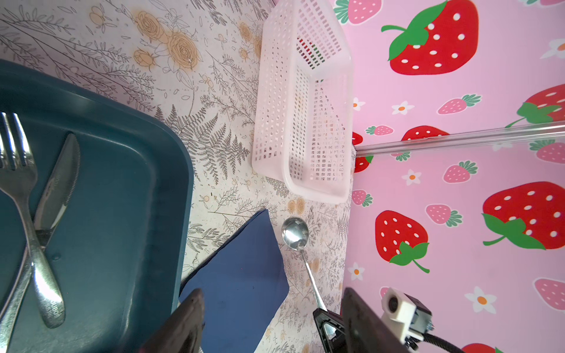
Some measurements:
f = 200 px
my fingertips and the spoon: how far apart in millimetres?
It measures 378 mm.
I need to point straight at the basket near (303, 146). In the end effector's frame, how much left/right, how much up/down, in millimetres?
The in-plane displacement from the gripper axis to the basket near (303, 146) amounts to 79 mm to the right and 55 mm down.
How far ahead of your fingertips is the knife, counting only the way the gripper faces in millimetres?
87 mm ahead.
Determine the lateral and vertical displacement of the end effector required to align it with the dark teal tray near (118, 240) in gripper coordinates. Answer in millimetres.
It's 161 mm to the left and 53 mm down.
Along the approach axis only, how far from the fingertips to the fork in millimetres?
About 51 mm along the axis.
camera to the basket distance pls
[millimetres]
Roughly 502 mm.
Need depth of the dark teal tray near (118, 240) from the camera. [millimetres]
The depth is 207 mm.
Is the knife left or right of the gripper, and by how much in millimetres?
About 188 mm to the left, I think.
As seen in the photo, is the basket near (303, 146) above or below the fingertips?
The basket near (303, 146) appears above the fingertips in the photo.
